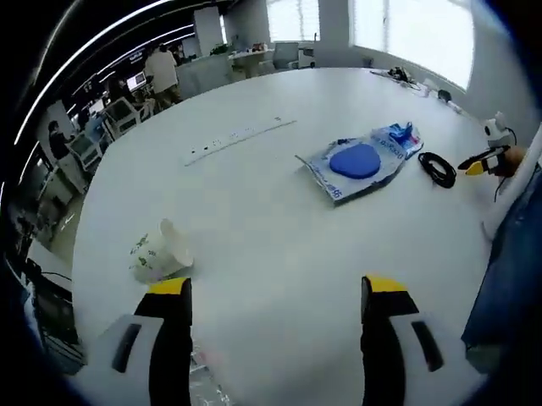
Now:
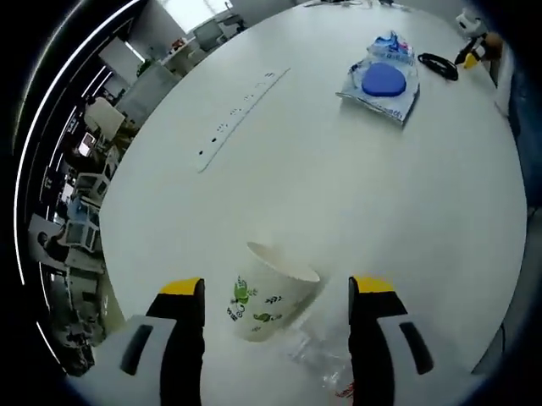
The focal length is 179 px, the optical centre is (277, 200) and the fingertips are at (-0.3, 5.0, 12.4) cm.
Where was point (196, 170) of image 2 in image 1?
[183, 162]
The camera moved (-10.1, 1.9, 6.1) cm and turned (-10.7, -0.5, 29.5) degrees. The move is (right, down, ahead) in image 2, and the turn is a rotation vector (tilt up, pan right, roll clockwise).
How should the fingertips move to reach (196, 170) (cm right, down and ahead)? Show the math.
Same point in image 1: (183, 162)
Lens distortion: too large to triangulate
Depth ~ 28.9 cm
Right of the camera ~ -14.2 cm
Down from the camera ~ -5.4 cm
Offset = (right, down, depth) - fingertips = (-14.2, -5.4, 28.9) - (-0.3, 5.0, 12.4) = (-13.9, -10.4, 16.5) cm
If I closed now, would that point be between the fingertips? no
